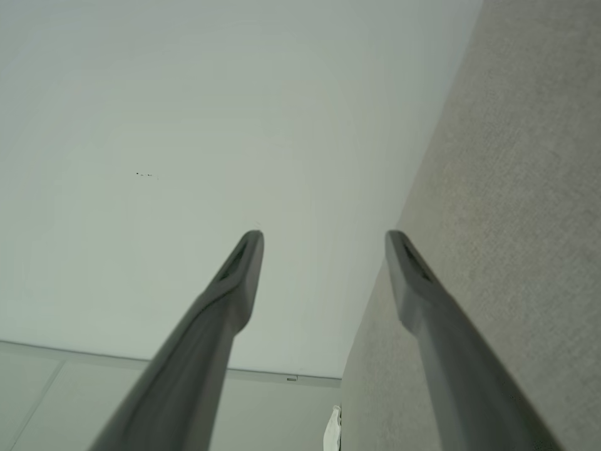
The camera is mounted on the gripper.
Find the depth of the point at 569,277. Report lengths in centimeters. approx. 15.4 centimeters
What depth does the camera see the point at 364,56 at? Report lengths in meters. approx. 0.504 meters
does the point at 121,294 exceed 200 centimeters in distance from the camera no
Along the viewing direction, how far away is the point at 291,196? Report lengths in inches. approx. 26.9 inches
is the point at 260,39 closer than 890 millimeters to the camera yes
